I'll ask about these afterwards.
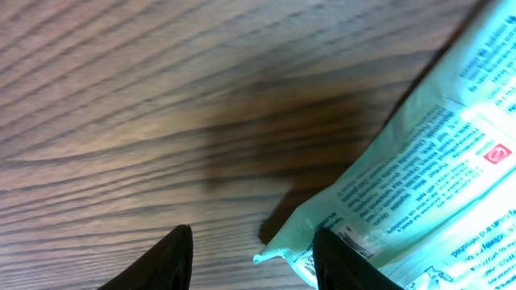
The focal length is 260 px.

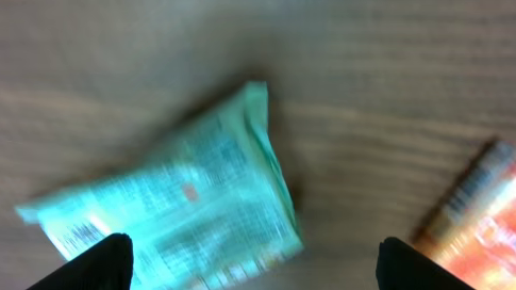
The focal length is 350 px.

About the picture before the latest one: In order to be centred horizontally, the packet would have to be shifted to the left.
